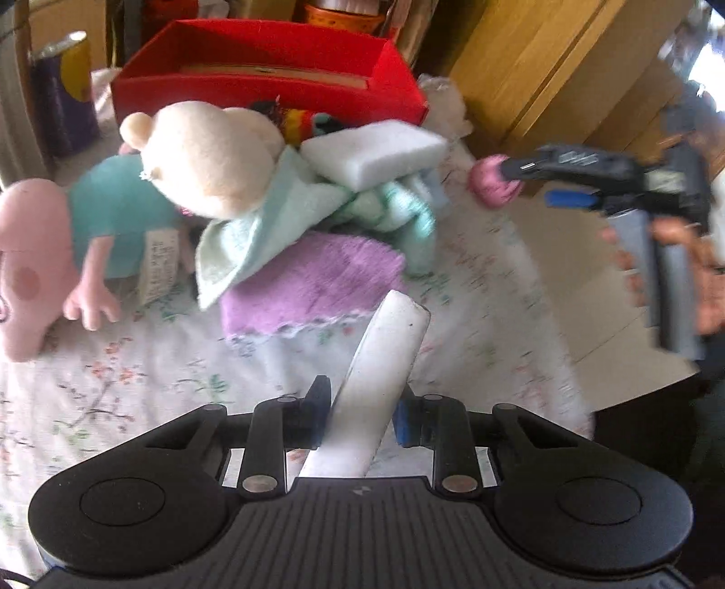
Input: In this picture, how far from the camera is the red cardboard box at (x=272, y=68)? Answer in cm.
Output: 33.7 cm.
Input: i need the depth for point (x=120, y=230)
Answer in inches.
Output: 5.3 in.
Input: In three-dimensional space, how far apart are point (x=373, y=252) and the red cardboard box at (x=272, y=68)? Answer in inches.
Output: 12.9 in.
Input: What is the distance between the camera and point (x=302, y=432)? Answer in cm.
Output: 9.6 cm.
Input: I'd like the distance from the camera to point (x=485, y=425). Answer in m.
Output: 0.089 m.
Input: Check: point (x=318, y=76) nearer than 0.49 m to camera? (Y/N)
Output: Y.
